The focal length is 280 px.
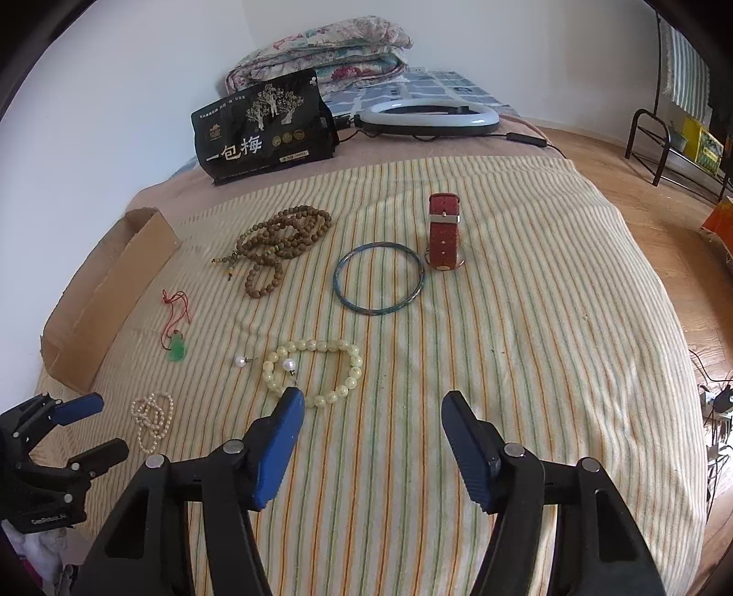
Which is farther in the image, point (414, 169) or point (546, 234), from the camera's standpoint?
point (414, 169)

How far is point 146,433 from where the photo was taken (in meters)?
0.168

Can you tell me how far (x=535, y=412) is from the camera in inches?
5.37

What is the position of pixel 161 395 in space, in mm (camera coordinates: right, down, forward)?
(-177, 66, 185)

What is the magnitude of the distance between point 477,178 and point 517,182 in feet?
0.156

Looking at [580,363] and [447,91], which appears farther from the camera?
[447,91]

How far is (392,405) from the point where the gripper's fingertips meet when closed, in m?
0.035

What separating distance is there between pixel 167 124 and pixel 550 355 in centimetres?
111.1

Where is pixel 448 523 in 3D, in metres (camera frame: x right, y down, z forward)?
(0.041, 0.106, 0.114)

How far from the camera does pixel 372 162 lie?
33.7cm

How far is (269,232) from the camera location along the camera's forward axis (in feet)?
0.862

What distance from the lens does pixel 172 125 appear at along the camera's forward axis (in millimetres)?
598

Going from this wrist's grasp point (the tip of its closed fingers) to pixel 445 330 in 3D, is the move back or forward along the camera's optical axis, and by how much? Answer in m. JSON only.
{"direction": "forward", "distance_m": 0.050}

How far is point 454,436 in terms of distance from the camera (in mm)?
92

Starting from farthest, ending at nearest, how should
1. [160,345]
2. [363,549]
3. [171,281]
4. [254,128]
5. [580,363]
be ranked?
[254,128] → [171,281] → [160,345] → [580,363] → [363,549]

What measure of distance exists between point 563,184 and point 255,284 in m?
0.354

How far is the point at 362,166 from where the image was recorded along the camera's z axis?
336 mm

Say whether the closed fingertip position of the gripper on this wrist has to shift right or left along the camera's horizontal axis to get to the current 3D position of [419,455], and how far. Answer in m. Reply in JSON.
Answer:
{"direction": "right", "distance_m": 0.026}

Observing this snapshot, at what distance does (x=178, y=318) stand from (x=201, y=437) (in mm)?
127

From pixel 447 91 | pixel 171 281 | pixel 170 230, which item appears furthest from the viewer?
pixel 447 91

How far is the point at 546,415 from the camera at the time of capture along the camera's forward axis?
0.134 m

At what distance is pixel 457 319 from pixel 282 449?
0.138 metres

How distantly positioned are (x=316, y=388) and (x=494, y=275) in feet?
0.491

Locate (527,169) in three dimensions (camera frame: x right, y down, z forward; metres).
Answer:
(0.196, -0.185, 0.275)

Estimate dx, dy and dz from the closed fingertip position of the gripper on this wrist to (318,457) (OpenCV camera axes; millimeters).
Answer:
(-30, 44, 18)

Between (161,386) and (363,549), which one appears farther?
(161,386)

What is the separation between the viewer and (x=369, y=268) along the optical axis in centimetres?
21.8
